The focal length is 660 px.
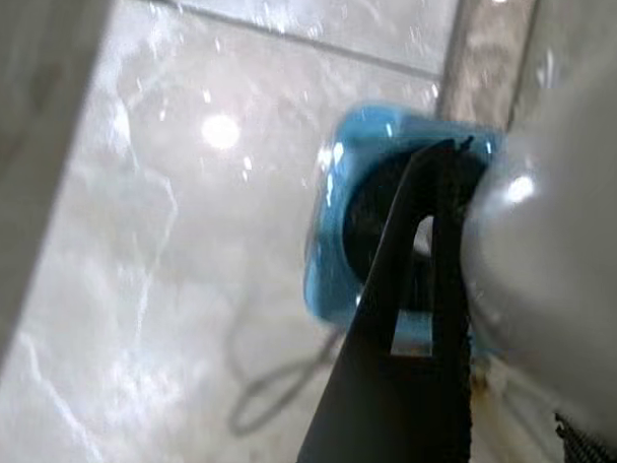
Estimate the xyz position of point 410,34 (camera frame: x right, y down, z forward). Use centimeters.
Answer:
(7.1, -13.8, 45.0)

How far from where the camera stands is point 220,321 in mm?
482

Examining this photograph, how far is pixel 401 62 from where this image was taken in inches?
17.82

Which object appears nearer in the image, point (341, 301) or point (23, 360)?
point (341, 301)

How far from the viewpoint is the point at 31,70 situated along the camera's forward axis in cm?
46.2

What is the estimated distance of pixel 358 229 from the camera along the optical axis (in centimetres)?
28.6

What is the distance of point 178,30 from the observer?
0.456 metres

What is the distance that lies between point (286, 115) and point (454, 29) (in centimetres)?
13.1

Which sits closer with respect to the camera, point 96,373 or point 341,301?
point 341,301

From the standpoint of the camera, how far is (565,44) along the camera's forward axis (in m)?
0.401

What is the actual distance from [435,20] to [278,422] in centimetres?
30.6

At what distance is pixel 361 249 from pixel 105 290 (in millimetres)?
249

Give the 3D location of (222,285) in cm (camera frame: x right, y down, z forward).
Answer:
(-5.6, 3.6, 47.8)

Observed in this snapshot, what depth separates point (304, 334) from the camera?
48.1cm

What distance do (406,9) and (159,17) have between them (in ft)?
0.537

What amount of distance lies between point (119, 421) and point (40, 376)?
0.195 ft

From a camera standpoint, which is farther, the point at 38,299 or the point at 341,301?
the point at 38,299

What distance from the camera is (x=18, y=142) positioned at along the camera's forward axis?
0.469 meters

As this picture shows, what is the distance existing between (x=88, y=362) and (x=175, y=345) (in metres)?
0.056

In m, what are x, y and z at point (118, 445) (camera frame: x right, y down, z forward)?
(-0.126, 0.145, 0.493)

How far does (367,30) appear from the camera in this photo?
1.479ft
